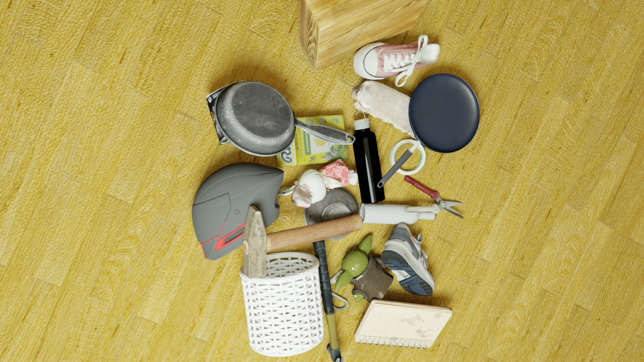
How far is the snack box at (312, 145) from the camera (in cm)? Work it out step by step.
Opposite edges: (276, 156), (347, 156)
Physical size parallel to the image plane ~ 17.7 cm
Apparent size = 347 - 276 = 71 px
Focal length ~ 460 px
Depth = focal length * physical size / apparent size = 460 * 17.7 / 71 = 114.7 cm
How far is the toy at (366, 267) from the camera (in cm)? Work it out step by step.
Opposite edges: (368, 234), (337, 290)
Physical size parallel to the image plane ~ 16.5 cm
Apparent size = sqrt((368 - 337)**2 + (290 - 234)**2) = 64 px
Depth = focal length * physical size / apparent size = 460 * 16.5 / 64 = 118.6 cm
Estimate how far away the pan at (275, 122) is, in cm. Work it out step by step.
Opposite edges: (211, 93), (351, 144)
Physical size parallel to the image plane ~ 33.5 cm
Apparent size = sqrt((351 - 211)**2 + (144 - 93)**2) = 149 px
Depth = focal length * physical size / apparent size = 460 * 33.5 / 149 = 103.4 cm
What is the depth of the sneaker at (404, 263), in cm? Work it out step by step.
Opposite edges: (399, 223), (418, 295)
Physical size parallel to the image plane ~ 19.5 cm
Apparent size = sqrt((418 - 399)**2 + (295 - 223)**2) = 74 px
Depth = focal length * physical size / apparent size = 460 * 19.5 / 74 = 121.2 cm
